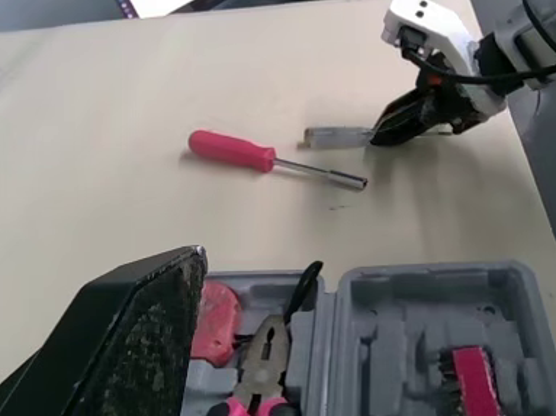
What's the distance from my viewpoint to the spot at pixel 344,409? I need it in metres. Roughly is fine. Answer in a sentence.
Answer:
It's 0.28 metres away.
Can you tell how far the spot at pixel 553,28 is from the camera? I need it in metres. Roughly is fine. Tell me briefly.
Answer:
Looks like 0.36 metres.
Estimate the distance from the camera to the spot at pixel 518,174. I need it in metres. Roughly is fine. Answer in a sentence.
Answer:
It's about 0.42 metres away.
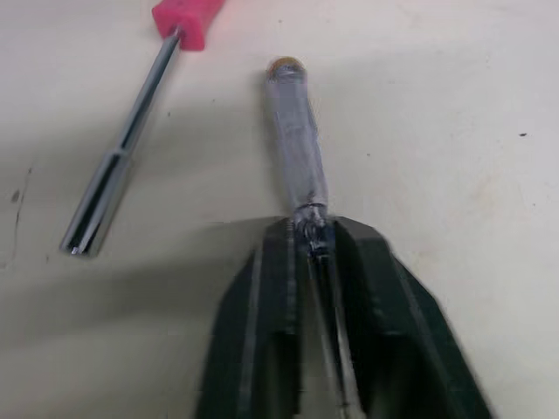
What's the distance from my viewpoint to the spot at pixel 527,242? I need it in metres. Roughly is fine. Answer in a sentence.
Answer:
It's 0.10 metres away.
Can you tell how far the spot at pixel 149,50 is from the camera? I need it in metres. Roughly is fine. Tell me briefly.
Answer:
Looks like 0.13 metres.
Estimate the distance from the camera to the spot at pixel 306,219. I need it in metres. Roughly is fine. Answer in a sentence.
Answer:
It's about 0.10 metres away.
